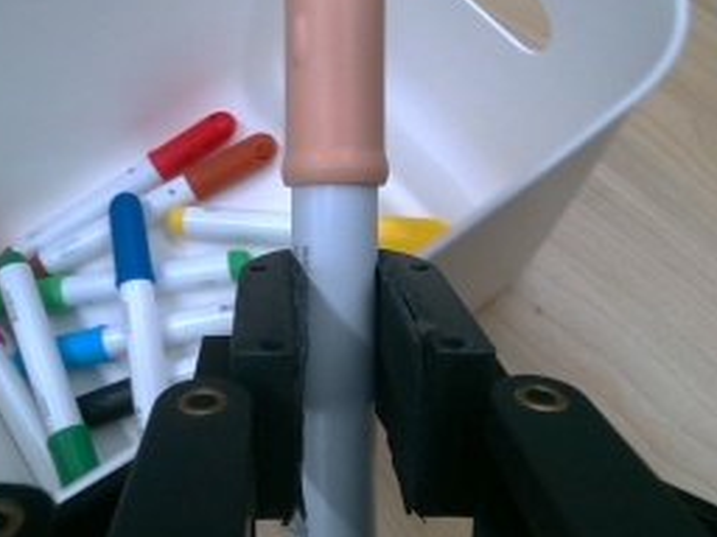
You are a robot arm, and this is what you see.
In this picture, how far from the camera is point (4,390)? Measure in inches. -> Approximately 9.4 in
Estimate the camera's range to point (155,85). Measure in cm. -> Approximately 27.8 cm
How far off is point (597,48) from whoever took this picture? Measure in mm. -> Approximately 183 mm
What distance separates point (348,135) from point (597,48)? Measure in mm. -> Approximately 121 mm
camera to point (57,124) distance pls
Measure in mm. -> Approximately 259 mm
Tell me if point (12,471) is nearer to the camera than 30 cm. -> Yes
